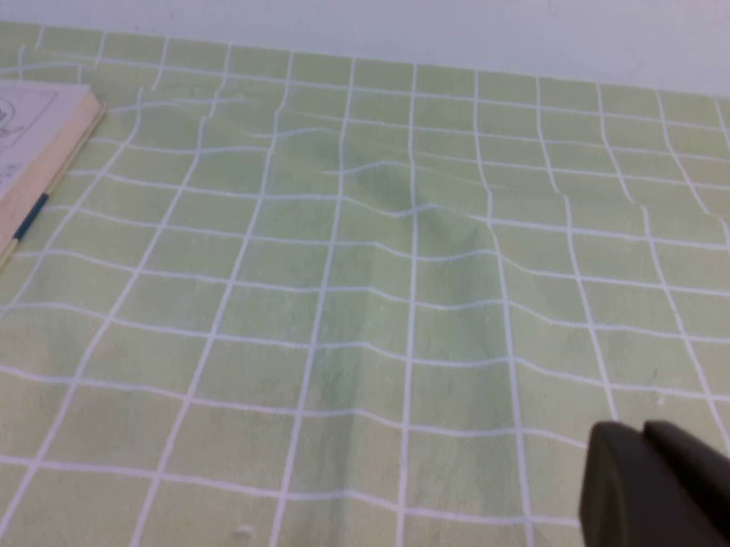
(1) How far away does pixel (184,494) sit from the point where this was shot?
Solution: 0.260 m.
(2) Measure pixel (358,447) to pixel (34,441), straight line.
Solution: 0.126 m.
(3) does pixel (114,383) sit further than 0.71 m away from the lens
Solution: No.
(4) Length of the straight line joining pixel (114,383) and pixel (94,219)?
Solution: 0.122 m.
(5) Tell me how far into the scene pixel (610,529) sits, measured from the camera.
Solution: 0.102 m.
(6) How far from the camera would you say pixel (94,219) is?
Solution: 0.381 m.
